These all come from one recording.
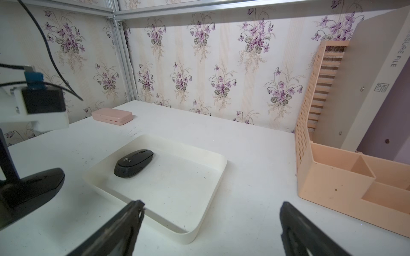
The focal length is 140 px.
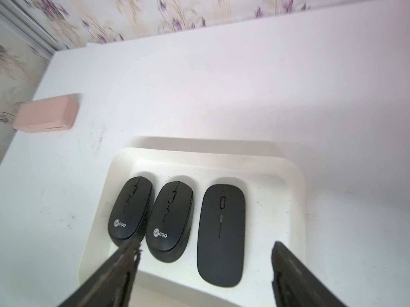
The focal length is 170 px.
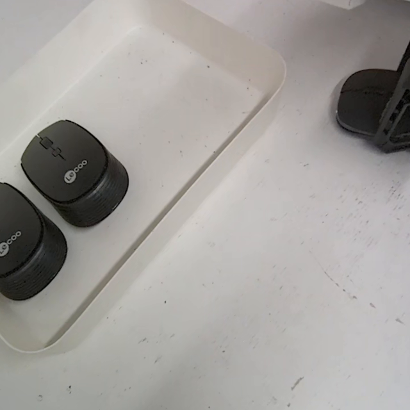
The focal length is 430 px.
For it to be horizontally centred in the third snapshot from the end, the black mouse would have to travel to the right.
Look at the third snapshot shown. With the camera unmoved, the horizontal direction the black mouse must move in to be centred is right.
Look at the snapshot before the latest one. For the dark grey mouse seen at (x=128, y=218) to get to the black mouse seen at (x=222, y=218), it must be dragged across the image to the right.
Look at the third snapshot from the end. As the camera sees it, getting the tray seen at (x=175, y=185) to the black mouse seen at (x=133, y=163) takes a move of 109 mm left, 42 mm up and 26 mm forward.
